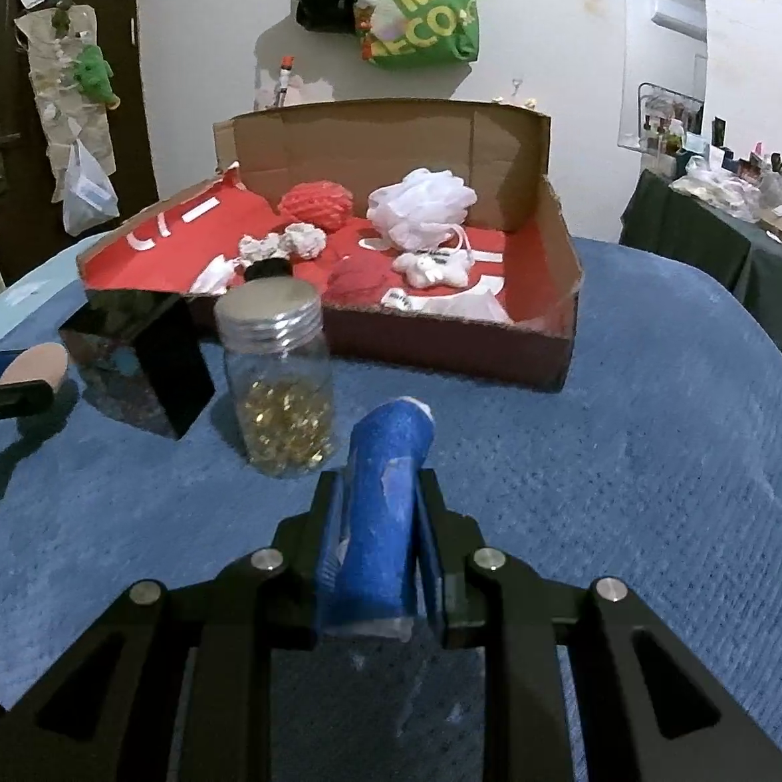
If you kept only the pixel columns with index below width / 2, would the metal lid still be visible?

yes

Which image direction, right or left, takes a centred tool away from the black box at [141, 364]?

right

